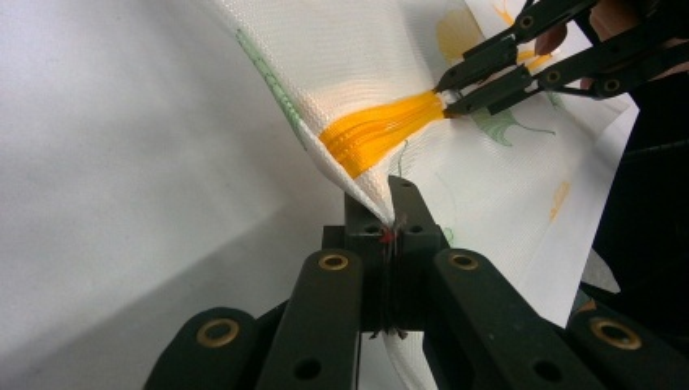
Query: Which lies at the greater depth: the spot at (574, 160) or the spot at (158, 314)?
Result: spot at (574, 160)
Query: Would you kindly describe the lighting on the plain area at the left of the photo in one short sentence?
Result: It is softly lit, with grey shadows falling across it.
Query: I'm checking: the point at (377, 129) further than 0.1 metres from the camera?
Result: Yes.
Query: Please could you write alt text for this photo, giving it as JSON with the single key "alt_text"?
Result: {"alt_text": "Two dark grippers holding a white fabric with yellow and green markings"}
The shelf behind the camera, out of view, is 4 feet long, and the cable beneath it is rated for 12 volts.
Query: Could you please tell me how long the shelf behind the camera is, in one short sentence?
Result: The shelf is 4 feet long.
Query: Measured from the camera, is the spot at (361, 249) farther than the spot at (283, 199)?
Result: No.
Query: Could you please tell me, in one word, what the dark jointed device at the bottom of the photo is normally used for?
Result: Gripping
